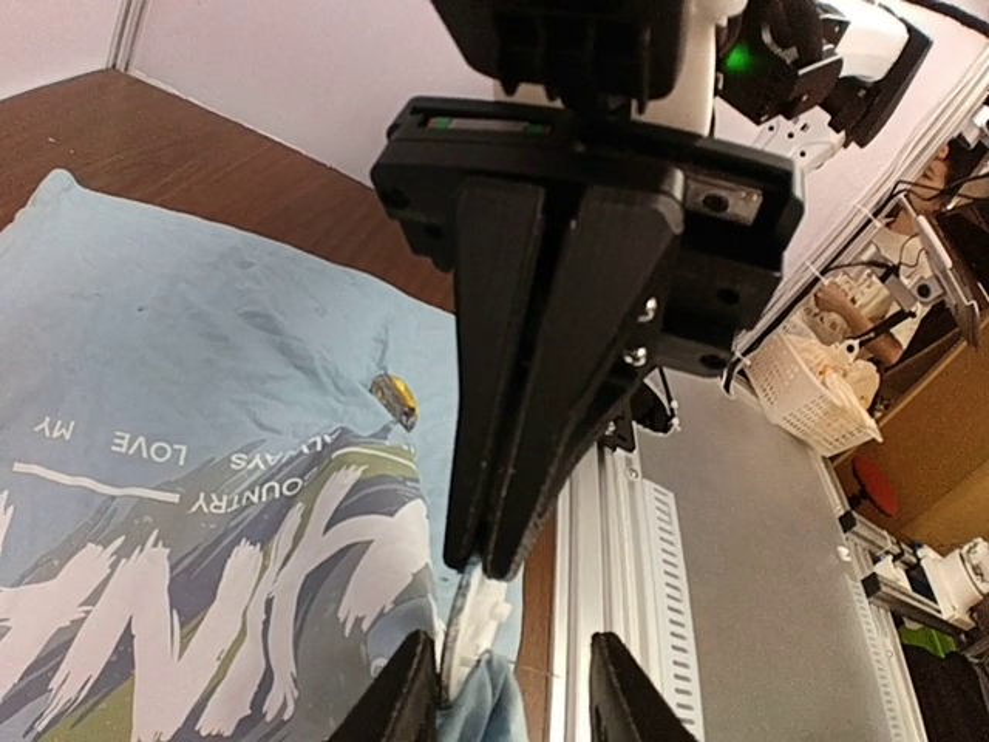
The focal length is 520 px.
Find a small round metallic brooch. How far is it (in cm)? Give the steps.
Location: (394, 399)
Opposite edges: (378, 376), (416, 419)
Size in pixels = √((416 − 378)² + (419 − 376)²) = 57 px
True size ≈ 4.1 cm
Distance from the camera = focal length × true size ÷ size in pixels = 520 × 4.1 ÷ 57 = 37.4 cm
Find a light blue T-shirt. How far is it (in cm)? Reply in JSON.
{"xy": [187, 356], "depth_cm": 28.6}
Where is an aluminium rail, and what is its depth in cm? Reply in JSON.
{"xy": [618, 512], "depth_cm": 40.6}
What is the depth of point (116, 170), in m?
0.36
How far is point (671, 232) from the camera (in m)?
0.09
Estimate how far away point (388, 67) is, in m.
0.53
